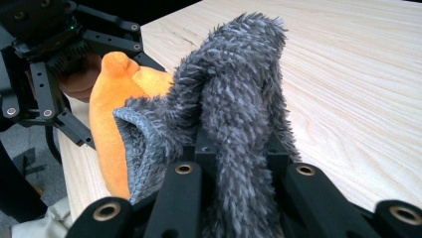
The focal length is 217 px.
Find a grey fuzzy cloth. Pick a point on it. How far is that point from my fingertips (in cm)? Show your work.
Where the fingertips would meet: pixel (227, 131), depth ≈ 11.2 cm
Grey fuzzy cloth: pixel (239, 104), depth ≈ 7.6 cm
Ahead = object depth - fingertip depth = 7.6 - 11.2 = -3.6 cm
Right of the fingertips ≈ 0.1 cm
Down from the fingertips ≈ -1.2 cm
Total distance = sqrt(ahead^2 + right^2 + down^2) = sqrt((-3.6)^2 + 0.1^2 + (-1.2)^2) = 3.8 cm
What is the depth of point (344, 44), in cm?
32.6
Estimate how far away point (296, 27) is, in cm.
39.2
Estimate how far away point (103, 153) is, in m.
0.137
